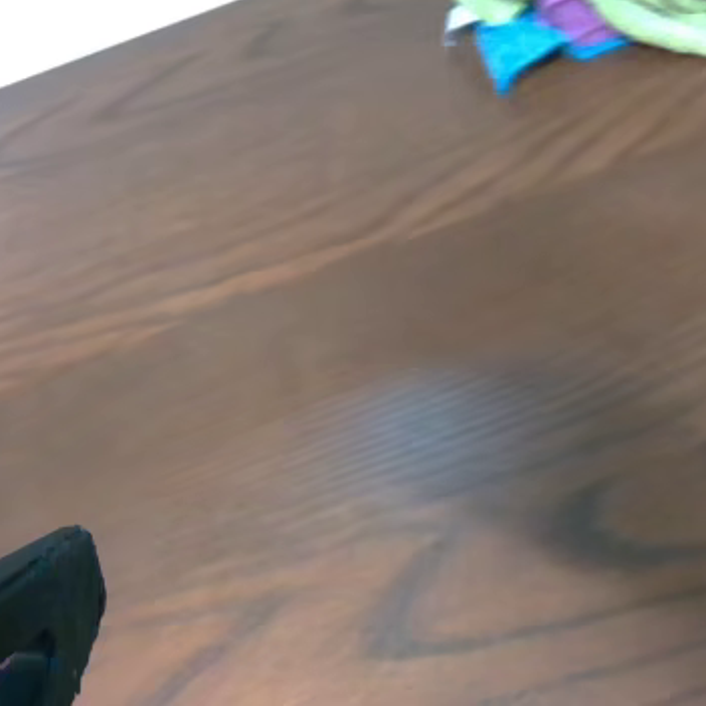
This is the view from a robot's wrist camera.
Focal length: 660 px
(1) how far left-right is the blue cloth at <521, 43> relative to the hand
No need to be exact. Tell me briefly.
Solution: 8 centimeters right, more or less.
(2) What's the z-distance of the blue cloth at <521, 43> from the camera? No need to be exact. Tell me briefly.
Solution: 45 centimeters.
(3) Where is the blue cloth at <521, 43> vertically relative to where my hand is pointing, in the wrist camera image? No need to be exact. Tell me briefly.
Solution: Approximately 7 centimeters up.
